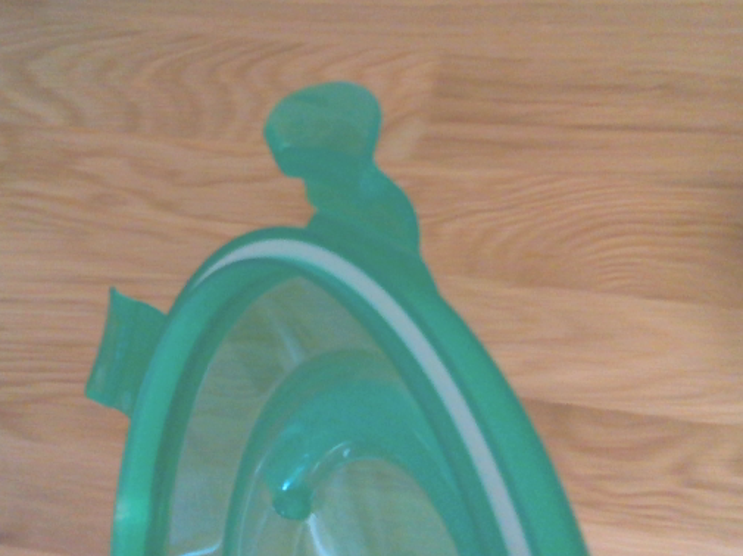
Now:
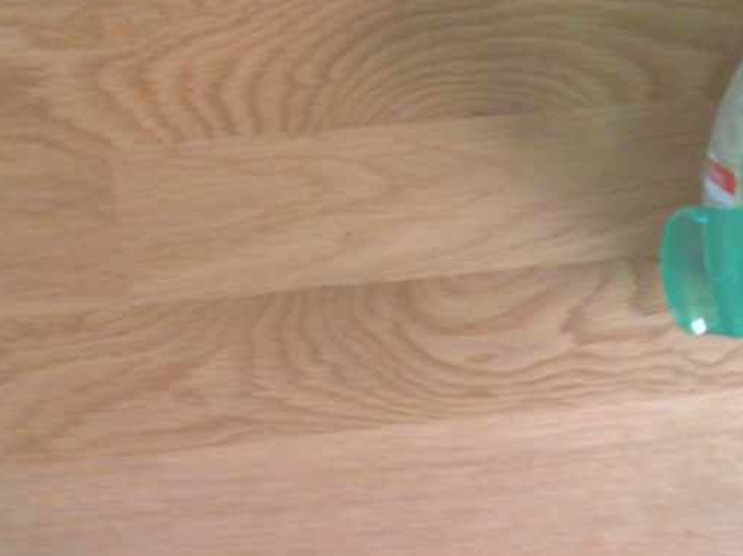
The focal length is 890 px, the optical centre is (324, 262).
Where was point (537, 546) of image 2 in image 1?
out of view
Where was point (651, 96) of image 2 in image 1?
out of view
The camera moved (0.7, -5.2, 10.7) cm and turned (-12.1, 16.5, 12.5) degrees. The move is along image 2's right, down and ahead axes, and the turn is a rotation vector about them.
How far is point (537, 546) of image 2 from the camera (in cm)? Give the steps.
Same point in image 1: out of view, so can't triangulate
Depth ≈ 31.9 cm
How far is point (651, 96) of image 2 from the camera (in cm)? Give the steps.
Same point in image 1: out of view, so can't triangulate
Depth ≈ 30.1 cm
